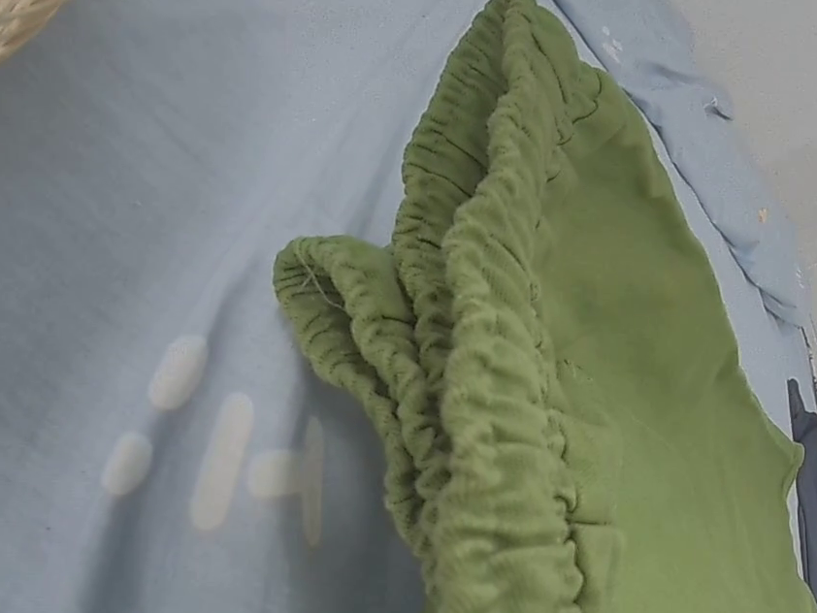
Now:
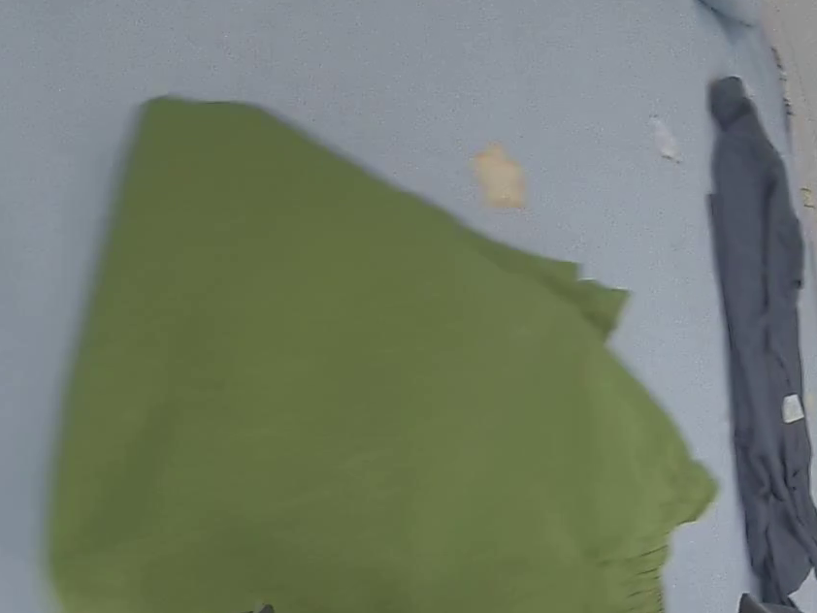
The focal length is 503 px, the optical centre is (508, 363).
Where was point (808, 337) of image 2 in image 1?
out of view
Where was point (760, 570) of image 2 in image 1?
out of view
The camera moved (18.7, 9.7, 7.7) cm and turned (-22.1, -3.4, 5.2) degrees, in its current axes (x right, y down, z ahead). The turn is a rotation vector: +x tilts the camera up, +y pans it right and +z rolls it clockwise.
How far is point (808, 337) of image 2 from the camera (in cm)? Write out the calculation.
In image 1: out of view, so can't triangulate
Depth ≈ 68.9 cm
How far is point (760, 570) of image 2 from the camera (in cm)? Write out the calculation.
In image 1: out of view, so can't triangulate
Depth ≈ 43.8 cm
